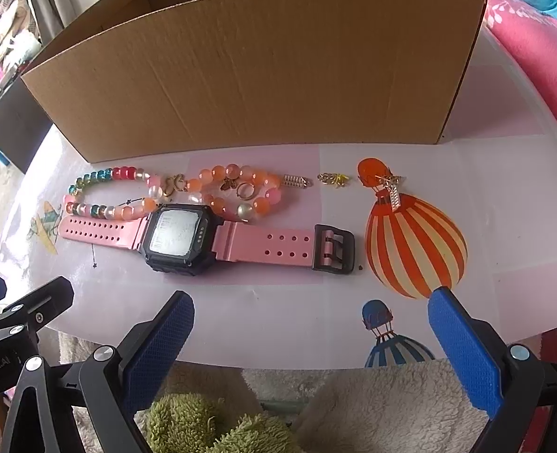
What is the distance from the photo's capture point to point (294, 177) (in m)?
0.175

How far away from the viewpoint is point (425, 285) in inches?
5.41

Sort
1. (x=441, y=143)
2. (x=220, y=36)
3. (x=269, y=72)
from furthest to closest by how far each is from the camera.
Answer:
1. (x=441, y=143)
2. (x=269, y=72)
3. (x=220, y=36)

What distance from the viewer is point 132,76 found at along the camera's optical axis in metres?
0.135

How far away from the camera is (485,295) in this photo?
131 mm

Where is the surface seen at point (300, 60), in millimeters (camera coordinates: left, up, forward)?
(-9, 81, 125)

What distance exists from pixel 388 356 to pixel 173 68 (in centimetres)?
18.4

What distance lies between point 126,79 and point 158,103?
0.027 metres

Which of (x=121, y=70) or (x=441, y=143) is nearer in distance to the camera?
(x=121, y=70)

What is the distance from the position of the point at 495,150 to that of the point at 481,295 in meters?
0.121

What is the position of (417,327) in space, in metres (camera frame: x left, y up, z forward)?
(-0.068, -0.052, 0.128)

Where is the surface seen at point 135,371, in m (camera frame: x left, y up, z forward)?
(0.041, -0.041, 0.068)

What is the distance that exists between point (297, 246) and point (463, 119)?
0.579 ft

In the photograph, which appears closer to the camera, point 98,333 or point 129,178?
point 98,333

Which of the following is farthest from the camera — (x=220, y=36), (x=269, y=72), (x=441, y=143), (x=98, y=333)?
(x=441, y=143)

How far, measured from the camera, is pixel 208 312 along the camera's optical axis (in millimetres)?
150

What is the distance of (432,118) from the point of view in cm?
15.1

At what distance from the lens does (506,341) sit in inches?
4.59

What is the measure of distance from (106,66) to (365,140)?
6.65 inches

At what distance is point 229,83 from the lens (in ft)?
0.465

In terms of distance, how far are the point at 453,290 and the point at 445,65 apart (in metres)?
0.121

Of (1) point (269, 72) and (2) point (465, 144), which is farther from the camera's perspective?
(2) point (465, 144)

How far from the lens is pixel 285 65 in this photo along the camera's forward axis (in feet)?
0.424
